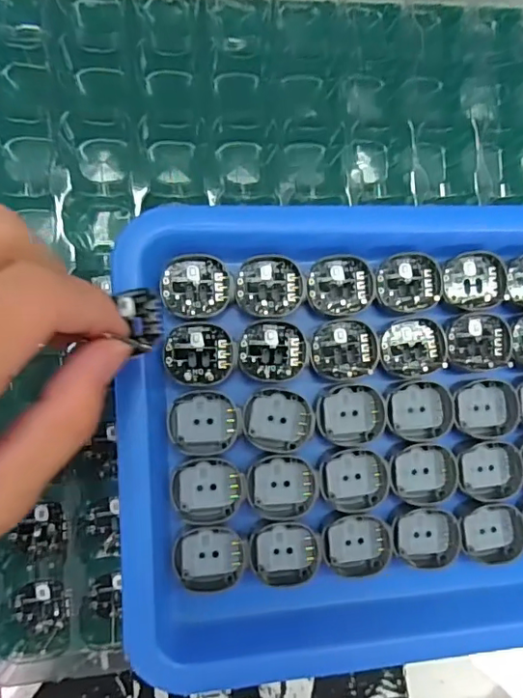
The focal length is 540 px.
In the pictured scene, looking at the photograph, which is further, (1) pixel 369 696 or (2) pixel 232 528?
(1) pixel 369 696

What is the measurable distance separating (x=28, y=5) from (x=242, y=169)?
11.8 centimetres

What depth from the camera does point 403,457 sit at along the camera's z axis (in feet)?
0.746

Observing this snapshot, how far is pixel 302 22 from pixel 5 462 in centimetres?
24.5

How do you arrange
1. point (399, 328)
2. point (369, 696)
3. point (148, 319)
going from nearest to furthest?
point (148, 319) < point (399, 328) < point (369, 696)

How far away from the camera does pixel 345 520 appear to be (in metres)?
0.222

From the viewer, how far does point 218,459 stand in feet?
0.713

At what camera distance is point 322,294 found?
22.5 cm

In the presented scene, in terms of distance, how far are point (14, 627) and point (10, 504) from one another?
12.5cm

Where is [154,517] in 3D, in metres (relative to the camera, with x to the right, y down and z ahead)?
(-0.039, 0.062, 0.200)

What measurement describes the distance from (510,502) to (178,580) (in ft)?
0.468

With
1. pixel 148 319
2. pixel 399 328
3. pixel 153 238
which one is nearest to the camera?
pixel 148 319

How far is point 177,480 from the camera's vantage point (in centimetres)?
21.5

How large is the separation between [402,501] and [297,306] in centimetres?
9.2

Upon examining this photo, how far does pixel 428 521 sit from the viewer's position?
227 mm

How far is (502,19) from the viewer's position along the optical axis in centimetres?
27.3

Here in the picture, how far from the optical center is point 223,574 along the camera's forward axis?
0.213 metres

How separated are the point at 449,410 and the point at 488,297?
52 millimetres

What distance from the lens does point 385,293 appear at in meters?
0.229

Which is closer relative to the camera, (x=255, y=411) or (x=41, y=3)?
(x=255, y=411)

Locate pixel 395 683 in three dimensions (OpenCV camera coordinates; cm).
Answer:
(8.1, 20.2, 32.6)

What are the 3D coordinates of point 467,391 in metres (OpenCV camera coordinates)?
(0.089, 0.018, 0.233)

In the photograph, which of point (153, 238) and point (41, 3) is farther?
point (41, 3)
